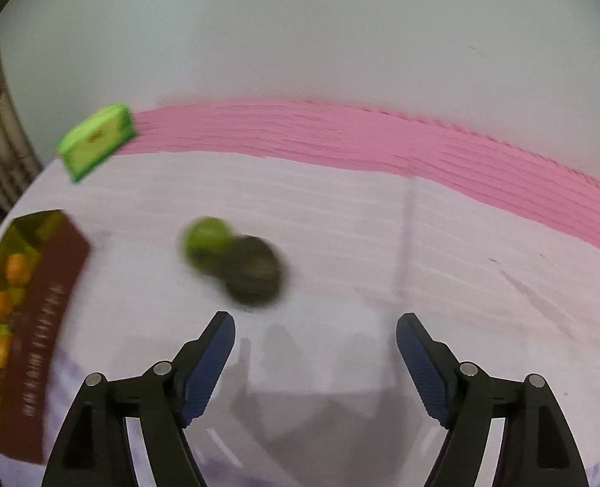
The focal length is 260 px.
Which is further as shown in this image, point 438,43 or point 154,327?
point 438,43

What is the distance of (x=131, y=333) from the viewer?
14.8 cm

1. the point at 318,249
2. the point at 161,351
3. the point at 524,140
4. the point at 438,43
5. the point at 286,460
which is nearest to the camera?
the point at 286,460

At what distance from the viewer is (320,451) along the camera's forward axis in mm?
104

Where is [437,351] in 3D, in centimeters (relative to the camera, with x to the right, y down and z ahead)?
(4.9, 3.9, 7.8)

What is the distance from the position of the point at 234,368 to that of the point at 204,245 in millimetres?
76

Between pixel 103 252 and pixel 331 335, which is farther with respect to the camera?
pixel 103 252

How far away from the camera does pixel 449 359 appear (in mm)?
74

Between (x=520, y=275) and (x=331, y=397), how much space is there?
174 mm

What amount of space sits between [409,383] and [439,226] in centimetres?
12.4

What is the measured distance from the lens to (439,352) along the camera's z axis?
0.078 meters

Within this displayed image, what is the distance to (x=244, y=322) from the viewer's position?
15.3 centimetres

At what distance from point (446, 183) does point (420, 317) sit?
146 mm

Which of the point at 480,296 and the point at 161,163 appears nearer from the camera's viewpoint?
the point at 480,296

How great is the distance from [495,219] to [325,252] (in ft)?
0.540

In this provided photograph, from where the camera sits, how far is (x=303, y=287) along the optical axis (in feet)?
0.544

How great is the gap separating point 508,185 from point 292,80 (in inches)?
12.36

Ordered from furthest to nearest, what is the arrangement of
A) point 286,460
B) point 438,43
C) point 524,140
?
point 524,140 → point 438,43 → point 286,460

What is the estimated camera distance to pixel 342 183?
22.5 cm

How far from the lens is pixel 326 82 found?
1.021ft

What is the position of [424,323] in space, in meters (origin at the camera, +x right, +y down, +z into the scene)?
(0.076, 0.049, 0.143)

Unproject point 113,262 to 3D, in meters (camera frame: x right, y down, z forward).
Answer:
(-0.165, 0.016, 0.187)

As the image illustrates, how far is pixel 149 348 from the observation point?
0.466 ft
